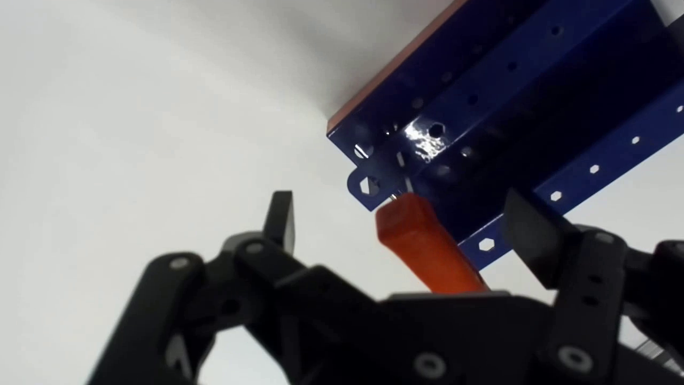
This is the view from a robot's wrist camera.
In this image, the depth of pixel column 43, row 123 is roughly 24.7 centimetres.
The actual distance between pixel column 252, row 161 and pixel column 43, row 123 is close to 13.3 centimetres.
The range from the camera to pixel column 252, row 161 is 25.3 centimetres.
